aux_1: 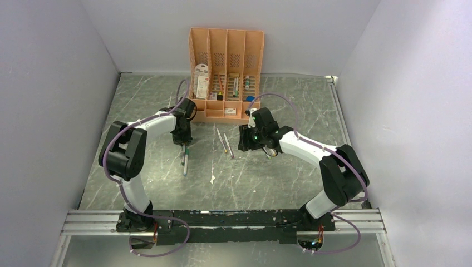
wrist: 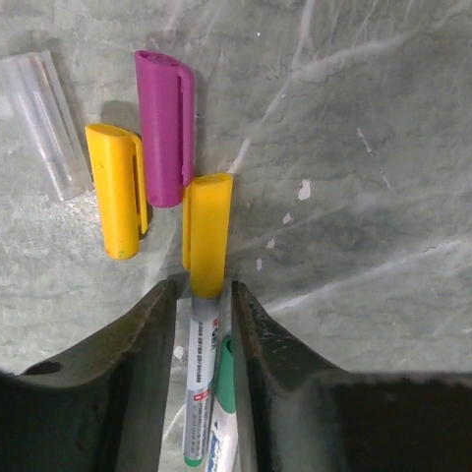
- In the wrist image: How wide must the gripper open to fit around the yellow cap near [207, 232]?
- 1.4 cm
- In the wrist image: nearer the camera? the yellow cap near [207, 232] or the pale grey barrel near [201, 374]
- The yellow cap
